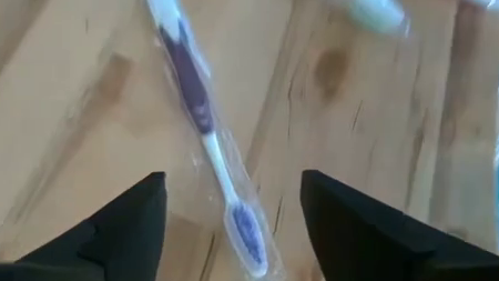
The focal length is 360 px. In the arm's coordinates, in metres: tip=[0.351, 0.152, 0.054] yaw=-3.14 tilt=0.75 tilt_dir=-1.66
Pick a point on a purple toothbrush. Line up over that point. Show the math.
Purple toothbrush: pixel (201, 111)
Going straight down, the gripper lands at: (217, 211)
Error right in the image ≈ -0.009 m
Error up in the image ≈ 0.047 m
Image right, in the arm's axes = (cos(yaw), sin(yaw)) = (cos(-3.14), sin(-3.14)) = (-1.000, -0.002)
Image up, in the arm's axes = (-sin(yaw), cos(yaw)) = (0.002, -1.000)
Move = error right * image right + error up * image up = -0.009 * (-1.000, -0.002) + 0.047 * (0.002, -1.000) = (0.009, -0.047) m
Target = tip + move = (0.351, 0.152) + (0.009, -0.047) = (0.360, 0.105) m
Distance to move = sqrt(0.009^2 + (-0.047)^2) = 0.048 m
Lined up before the move (within 0.02 m)? 0.048 >= 0.02, so no
